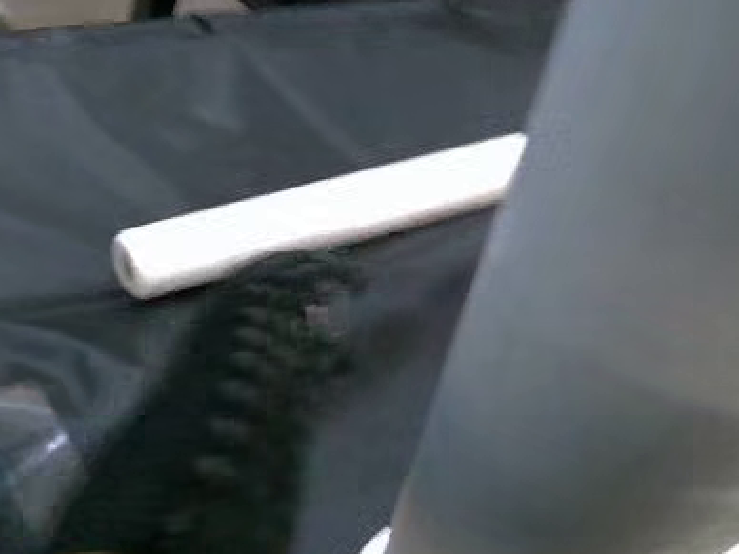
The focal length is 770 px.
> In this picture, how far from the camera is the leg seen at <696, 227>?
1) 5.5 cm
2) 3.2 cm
1
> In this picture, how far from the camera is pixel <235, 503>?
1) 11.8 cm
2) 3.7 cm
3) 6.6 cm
3
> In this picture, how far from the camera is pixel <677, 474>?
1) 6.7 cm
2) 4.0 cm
1
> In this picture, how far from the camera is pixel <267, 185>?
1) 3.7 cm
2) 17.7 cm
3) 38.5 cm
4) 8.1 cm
3
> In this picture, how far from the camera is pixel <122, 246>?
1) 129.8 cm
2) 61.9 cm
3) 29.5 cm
3
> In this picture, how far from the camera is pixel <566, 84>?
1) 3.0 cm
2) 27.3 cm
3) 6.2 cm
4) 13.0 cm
3
